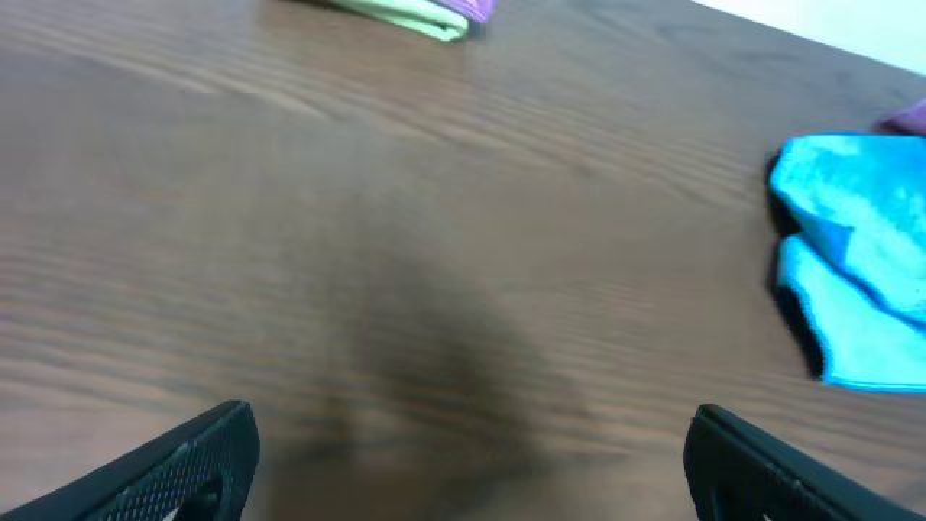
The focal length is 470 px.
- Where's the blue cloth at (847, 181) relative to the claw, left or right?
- Right
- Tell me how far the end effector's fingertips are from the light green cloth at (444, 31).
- 33.6 centimetres
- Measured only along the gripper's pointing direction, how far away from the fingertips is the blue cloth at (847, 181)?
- 28.8 centimetres
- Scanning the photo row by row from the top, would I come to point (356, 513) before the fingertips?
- No
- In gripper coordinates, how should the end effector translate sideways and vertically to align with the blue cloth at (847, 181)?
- Right: 30.1 centimetres; down: 3.3 centimetres
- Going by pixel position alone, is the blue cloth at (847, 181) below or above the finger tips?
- Above
